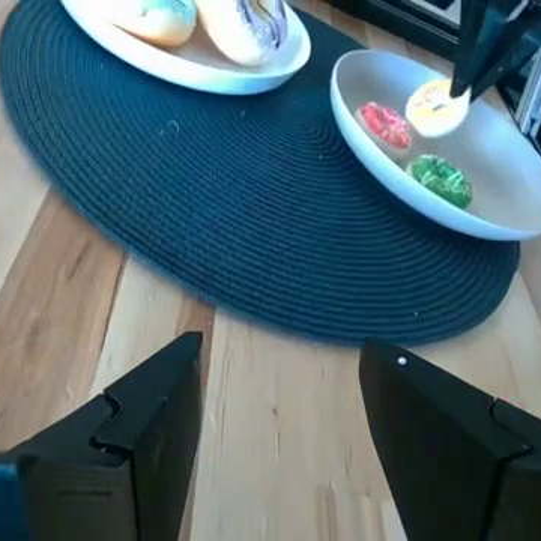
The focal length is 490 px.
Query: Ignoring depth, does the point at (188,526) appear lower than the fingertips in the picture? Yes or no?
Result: Yes.
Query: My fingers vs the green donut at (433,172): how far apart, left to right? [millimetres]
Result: Right: 117 mm.
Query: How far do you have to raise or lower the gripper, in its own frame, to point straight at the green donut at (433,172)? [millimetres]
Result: Up: 8 mm.
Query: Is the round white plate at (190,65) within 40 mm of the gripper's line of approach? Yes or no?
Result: No.
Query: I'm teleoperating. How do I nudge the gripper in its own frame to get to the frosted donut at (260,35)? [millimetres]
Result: Left: 3 mm, up: 97 mm, forward: 278 mm.
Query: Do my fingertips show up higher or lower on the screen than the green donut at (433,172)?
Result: Lower.
